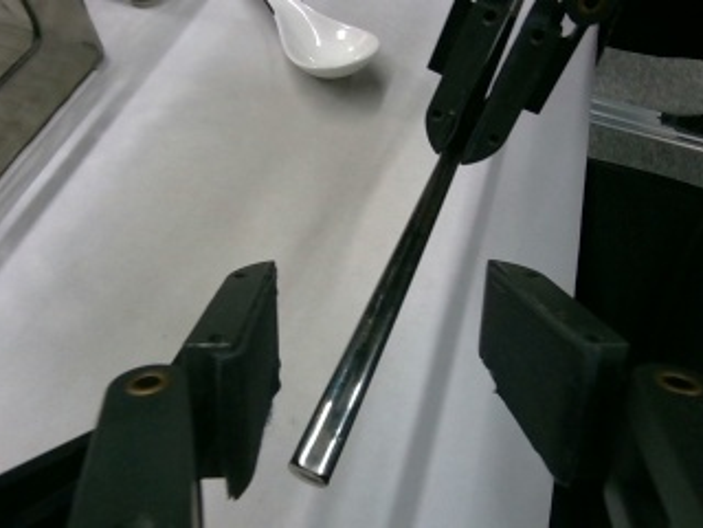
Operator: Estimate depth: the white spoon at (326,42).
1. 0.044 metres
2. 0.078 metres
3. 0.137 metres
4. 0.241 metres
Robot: 4
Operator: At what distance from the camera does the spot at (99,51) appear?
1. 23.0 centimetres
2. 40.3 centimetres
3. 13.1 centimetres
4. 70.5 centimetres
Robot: 1
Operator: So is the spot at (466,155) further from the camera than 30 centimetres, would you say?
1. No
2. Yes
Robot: 1
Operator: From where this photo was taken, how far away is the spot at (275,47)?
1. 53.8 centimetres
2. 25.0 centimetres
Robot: 2
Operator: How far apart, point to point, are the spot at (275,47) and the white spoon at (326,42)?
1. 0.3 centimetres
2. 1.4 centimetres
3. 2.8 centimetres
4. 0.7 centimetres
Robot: 3
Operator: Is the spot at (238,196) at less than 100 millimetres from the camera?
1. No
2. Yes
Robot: 1
